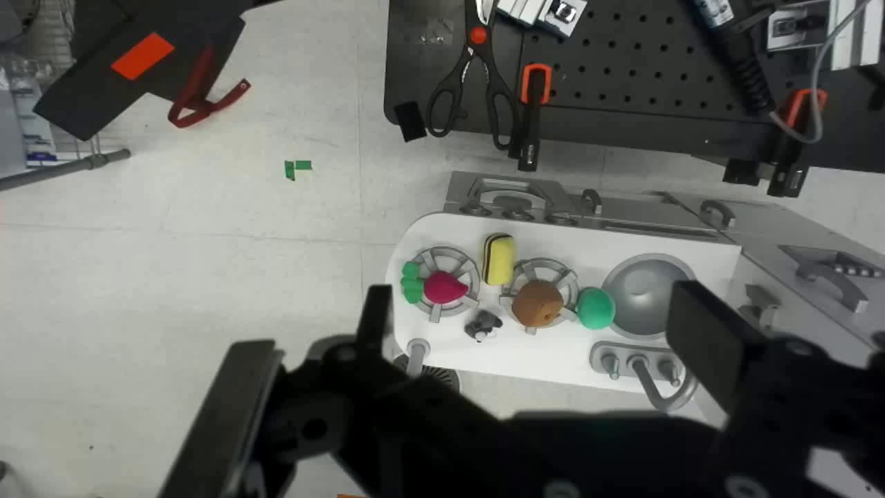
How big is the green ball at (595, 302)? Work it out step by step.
Physical span ≈ 7.1 cm
Opposite edges: (595, 288), (595, 328)
Span in pixels = 328 − 288 = 40 px
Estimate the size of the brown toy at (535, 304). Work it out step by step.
Physical span ≈ 8.4 cm
Opposite edges: (518, 319), (556, 288)
Span in pixels = √((556 − 518)² + (319 − 288)²) = 49 px
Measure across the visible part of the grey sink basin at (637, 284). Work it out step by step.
Physical span ≈ 16.6 cm
Opposite edges: (619, 333), (663, 254)
Span in pixels = √((663 − 619)² + (333 − 254)²) = 90 px
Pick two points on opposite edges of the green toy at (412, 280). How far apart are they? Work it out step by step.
Physical span ≈ 7.4 cm
Opposite edges: (412, 261), (412, 303)
Span in pixels = 303 − 261 = 42 px
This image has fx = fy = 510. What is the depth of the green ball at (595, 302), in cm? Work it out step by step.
Distance = focal length × physical span / span in pixels = 510 × 7.1 / 40 = 90.5 cm
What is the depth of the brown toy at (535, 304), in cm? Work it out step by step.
Distance = focal length × physical span / span in pixels = 510 × 8.4 / 49 = 87.4 cm
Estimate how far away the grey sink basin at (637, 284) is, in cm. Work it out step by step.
Distance = focal length × physical span / span in pixels = 510 × 16.6 / 90 = 94.1 cm
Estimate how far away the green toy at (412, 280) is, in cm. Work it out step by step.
Distance = focal length × physical span / span in pixels = 510 × 7.4 / 42 = 89.9 cm
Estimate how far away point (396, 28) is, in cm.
52.2
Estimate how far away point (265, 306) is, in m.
1.50
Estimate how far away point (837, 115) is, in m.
0.50
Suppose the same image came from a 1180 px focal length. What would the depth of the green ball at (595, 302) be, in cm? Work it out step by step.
Distance = focal length × physical span / span in pixels = 1180 × 7.1 / 40 = 209.4 cm
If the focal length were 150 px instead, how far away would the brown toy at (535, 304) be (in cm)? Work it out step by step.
Distance = focal length × physical span / span in pixels = 150 × 8.4 / 49 = 25.7 cm
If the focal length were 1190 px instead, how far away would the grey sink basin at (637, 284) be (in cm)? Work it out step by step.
Distance = focal length × physical span / span in pixels = 1190 × 16.6 / 90 = 219.5 cm
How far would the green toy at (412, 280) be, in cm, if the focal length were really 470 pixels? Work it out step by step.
Distance = focal length × physical span / span in pixels = 470 × 7.4 / 42 = 82.8 cm
